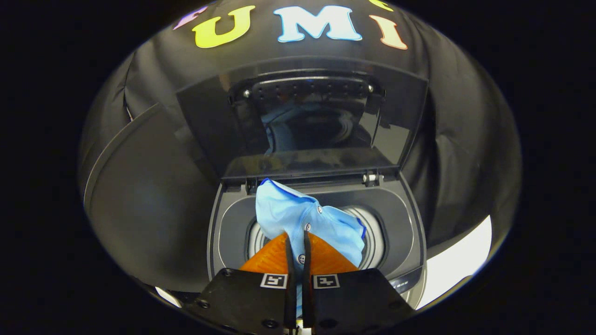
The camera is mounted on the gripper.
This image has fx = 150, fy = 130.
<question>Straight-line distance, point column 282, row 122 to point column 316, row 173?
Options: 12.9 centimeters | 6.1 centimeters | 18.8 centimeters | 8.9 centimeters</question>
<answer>12.9 centimeters</answer>
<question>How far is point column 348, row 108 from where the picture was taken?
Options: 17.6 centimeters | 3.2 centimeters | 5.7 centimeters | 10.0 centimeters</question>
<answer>17.6 centimeters</answer>
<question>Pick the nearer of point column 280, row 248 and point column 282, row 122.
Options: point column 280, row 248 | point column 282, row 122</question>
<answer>point column 280, row 248</answer>
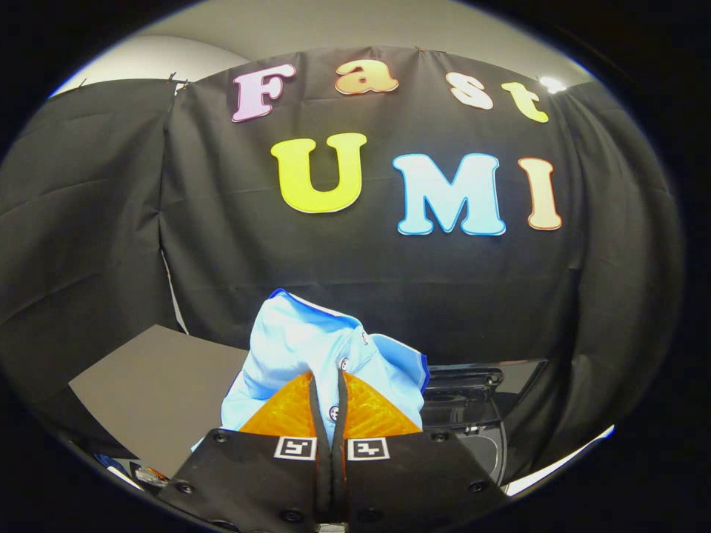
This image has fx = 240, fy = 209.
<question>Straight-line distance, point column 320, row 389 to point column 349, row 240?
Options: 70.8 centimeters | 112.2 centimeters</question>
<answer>70.8 centimeters</answer>
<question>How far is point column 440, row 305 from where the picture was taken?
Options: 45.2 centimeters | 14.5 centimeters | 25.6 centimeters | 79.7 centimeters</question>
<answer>79.7 centimeters</answer>
